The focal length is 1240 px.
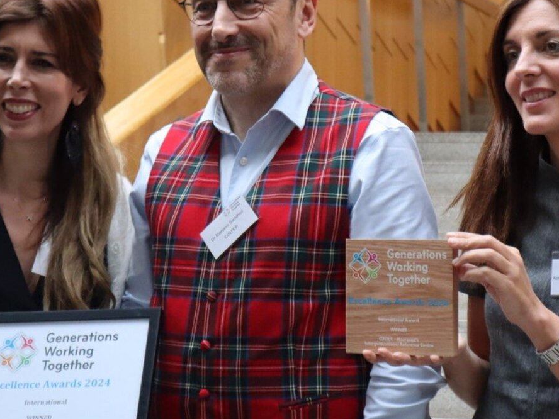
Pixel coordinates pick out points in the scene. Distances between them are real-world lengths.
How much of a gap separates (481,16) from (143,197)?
7845 mm

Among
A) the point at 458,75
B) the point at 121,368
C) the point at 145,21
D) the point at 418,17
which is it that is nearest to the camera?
the point at 121,368

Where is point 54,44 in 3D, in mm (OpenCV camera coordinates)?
(-379, -277, 2084)

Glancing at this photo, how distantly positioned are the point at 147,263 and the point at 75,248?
152 millimetres

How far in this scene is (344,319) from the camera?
1991 mm

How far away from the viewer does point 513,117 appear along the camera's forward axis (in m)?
2.02

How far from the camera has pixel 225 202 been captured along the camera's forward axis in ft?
6.76

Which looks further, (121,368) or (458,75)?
(458,75)

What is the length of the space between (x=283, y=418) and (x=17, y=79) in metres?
0.71

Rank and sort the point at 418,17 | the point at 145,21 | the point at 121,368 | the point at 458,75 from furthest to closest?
the point at 458,75, the point at 418,17, the point at 145,21, the point at 121,368

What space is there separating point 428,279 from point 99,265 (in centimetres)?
61

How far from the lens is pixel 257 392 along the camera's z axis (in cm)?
197

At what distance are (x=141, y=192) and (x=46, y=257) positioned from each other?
0.74 ft

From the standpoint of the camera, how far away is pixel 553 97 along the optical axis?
189 cm

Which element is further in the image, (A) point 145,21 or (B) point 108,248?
(A) point 145,21

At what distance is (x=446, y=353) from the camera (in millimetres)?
1716

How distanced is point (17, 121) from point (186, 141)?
303mm

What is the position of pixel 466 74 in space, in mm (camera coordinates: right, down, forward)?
(1381, -996, 9187)

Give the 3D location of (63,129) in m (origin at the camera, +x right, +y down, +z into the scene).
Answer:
(-0.38, -0.14, 2.19)

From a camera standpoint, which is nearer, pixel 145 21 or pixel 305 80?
pixel 305 80

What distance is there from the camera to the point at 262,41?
6.67ft

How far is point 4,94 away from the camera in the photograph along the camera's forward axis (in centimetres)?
208

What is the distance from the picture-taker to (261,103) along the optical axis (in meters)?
2.11
